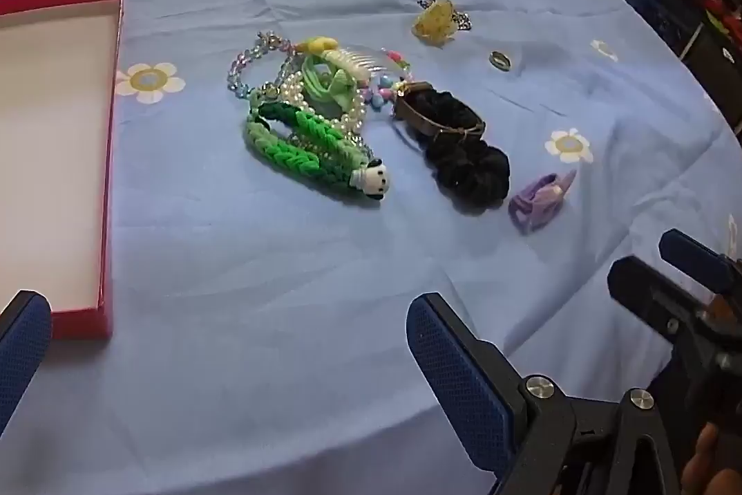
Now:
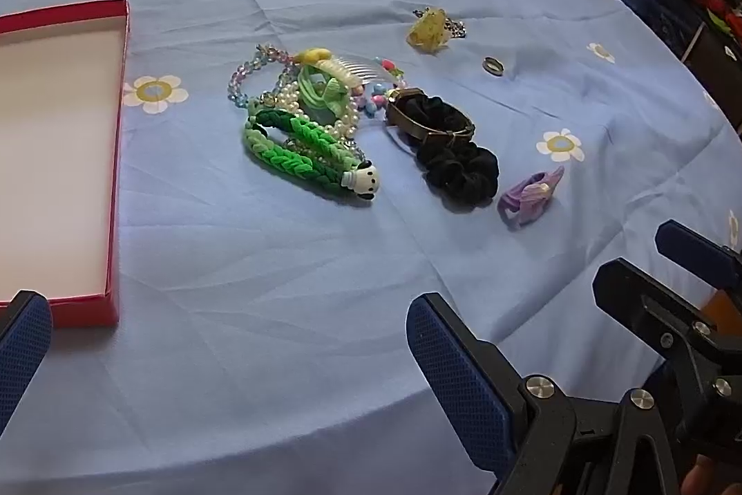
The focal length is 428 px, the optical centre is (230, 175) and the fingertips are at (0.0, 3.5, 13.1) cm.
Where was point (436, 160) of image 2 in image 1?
[446, 158]
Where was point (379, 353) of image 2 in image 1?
[388, 366]
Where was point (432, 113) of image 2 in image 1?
[441, 108]
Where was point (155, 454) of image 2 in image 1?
[152, 477]
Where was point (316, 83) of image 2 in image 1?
[321, 74]
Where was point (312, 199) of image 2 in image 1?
[317, 199]
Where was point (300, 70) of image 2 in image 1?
[304, 60]
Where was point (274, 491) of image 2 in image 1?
out of view
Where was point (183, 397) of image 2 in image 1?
[181, 416]
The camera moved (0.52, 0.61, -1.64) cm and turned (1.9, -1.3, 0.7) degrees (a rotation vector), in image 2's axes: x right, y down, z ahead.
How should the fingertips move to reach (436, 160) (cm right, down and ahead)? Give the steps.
Match in image 1: (446, 158)
Lens distortion: too large to triangulate
Depth ≈ 24.5 cm
Right of the camera ≈ 12.9 cm
Down from the camera ≈ -1.0 cm
From the fingertips = (right, down, depth) − fingertips = (12.9, -1.0, 24.5) − (0.0, 3.5, 13.1) = (12.9, -4.5, 11.4) cm
Between the fingers? no
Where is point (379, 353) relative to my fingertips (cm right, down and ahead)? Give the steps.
Match in image 1: (388, 366)
Lens distortion: too large to triangulate
Depth ≈ 17.5 cm
Right of the camera ≈ 6.8 cm
Down from the camera ≈ 8.1 cm
From the fingertips = (right, down, depth) − fingertips = (6.8, 8.1, 17.5) − (0.0, 3.5, 13.1) = (6.8, 4.6, 4.4) cm
Between the fingers? no
